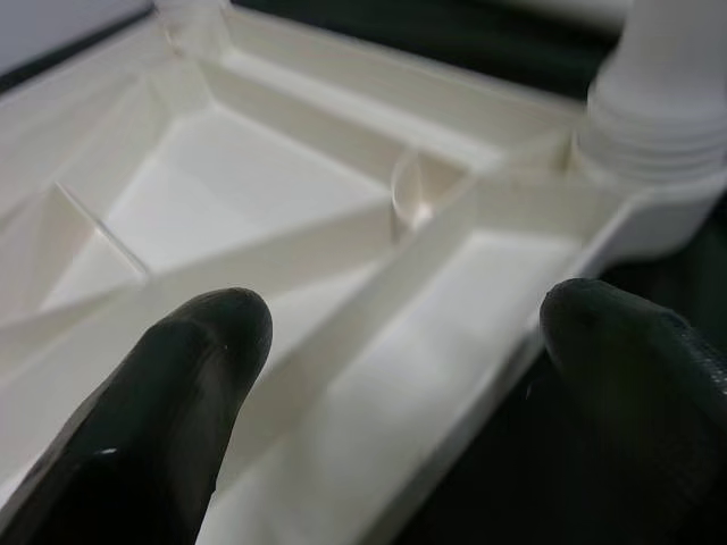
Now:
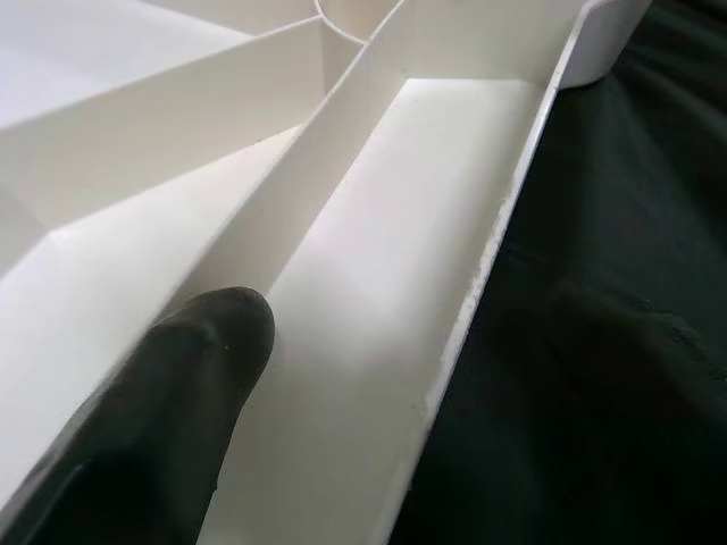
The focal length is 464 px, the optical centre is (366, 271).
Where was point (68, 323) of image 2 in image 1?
hidden
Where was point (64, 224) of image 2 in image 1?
hidden
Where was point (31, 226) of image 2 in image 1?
hidden
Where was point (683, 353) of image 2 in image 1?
on the gripper
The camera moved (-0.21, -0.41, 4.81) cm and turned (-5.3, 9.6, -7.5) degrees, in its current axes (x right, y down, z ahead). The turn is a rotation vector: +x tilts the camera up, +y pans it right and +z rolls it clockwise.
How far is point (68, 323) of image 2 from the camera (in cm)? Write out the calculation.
Same point in image 1: hidden, so can't triangulate
Depth by eye ≈ 13.2 cm
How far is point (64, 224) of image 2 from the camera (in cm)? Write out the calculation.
Same point in image 1: hidden, so can't triangulate
Depth by eye ≈ 15.4 cm
